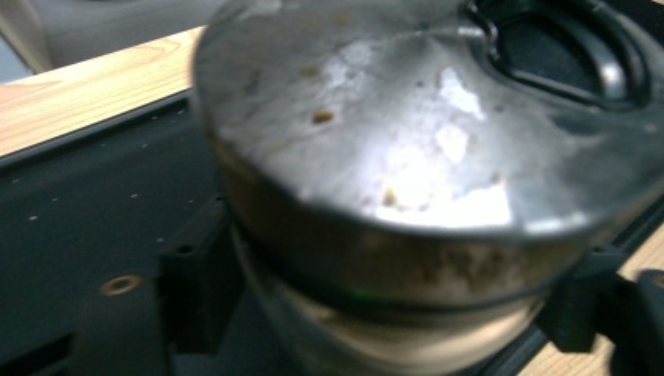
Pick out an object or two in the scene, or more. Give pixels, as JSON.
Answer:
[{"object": "metal-lidded glass jar", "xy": [407, 180]}]

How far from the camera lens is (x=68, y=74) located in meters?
0.205

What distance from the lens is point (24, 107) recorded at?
18.7 centimetres

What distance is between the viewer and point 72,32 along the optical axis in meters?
1.349

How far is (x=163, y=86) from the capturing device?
0.202m

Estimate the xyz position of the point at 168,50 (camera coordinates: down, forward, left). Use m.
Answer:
(-0.092, 0.225, 0.109)

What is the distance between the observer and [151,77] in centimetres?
20.7

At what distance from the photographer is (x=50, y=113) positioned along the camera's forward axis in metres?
0.185

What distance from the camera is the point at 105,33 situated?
1348mm

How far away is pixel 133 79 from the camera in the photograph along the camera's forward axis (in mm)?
205

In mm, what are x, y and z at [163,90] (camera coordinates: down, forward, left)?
(-58, 200, 100)
